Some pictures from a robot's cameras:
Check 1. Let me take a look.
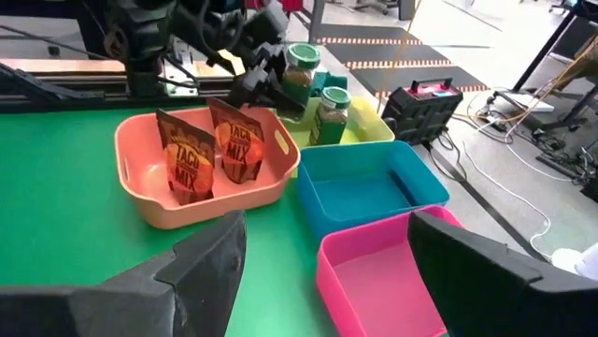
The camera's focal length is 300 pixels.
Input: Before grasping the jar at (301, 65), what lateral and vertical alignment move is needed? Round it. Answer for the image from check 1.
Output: left by 2 cm, up by 5 cm
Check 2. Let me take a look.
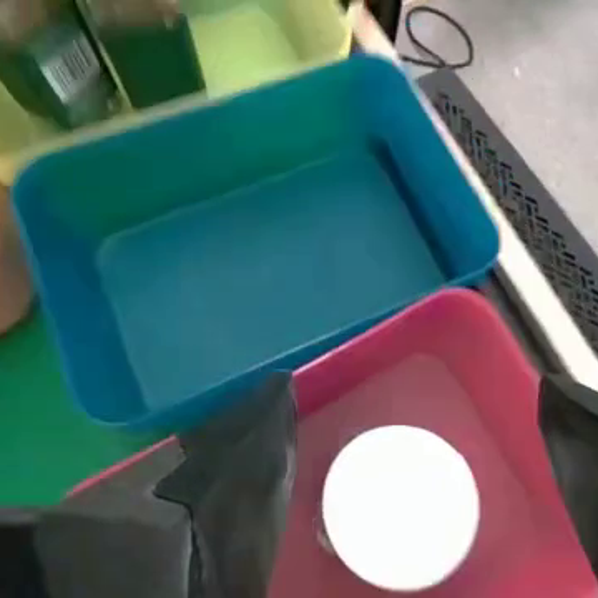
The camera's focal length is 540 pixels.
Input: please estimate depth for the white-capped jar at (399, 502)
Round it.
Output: around 16 cm
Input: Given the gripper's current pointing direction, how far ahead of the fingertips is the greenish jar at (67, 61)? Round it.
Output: around 19 cm
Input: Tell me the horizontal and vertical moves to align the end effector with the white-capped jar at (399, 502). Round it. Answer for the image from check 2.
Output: left by 0 cm, down by 6 cm
